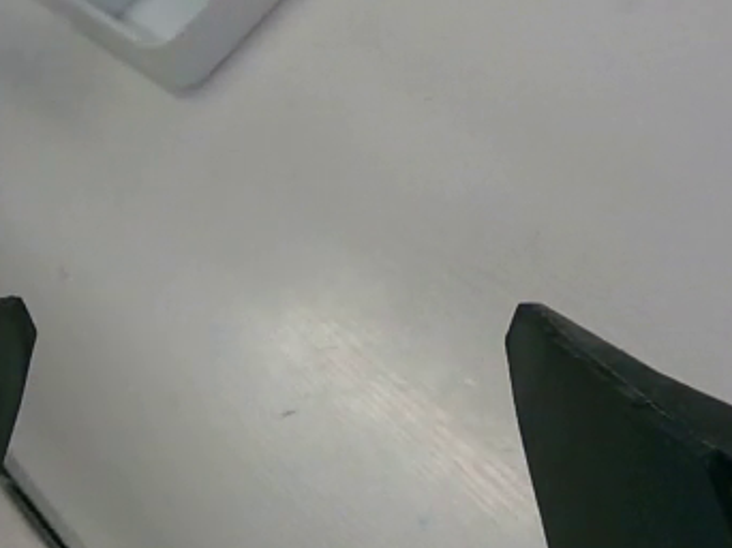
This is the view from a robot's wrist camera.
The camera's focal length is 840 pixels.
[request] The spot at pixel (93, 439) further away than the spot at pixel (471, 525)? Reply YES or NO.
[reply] YES
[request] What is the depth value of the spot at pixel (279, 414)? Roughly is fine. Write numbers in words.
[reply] three hundred ninety-three millimetres
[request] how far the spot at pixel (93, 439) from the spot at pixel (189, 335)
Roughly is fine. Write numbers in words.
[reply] seventy millimetres
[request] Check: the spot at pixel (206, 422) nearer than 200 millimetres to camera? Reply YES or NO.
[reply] NO
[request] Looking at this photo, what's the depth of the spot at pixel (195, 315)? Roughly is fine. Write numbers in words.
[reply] four hundred twenty-seven millimetres
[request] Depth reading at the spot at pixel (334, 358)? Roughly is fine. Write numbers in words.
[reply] three hundred ninety-seven millimetres
